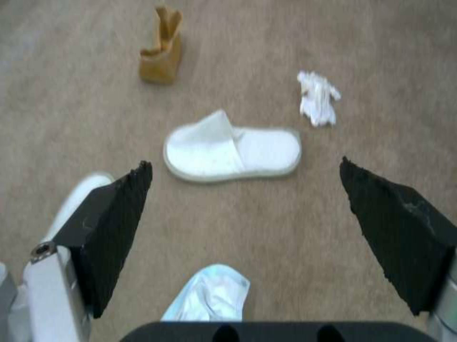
So how far is the pale blue face mask at 213,296 from the slipper at 207,151? A rough figure will do. In the real scene, the pale blue face mask at 213,296 and the slipper at 207,151 are separated by 20 centimetres, point to point.
The slipper at 207,151 or the pale blue face mask, farther from camera? As for the slipper at 207,151 and the pale blue face mask, the farther away is the slipper.
What's the end-to-end length of the slipper at 207,151? A rough figure will do. Based on the photo, the length of the slipper at 207,151 is estimated at 27 centimetres.
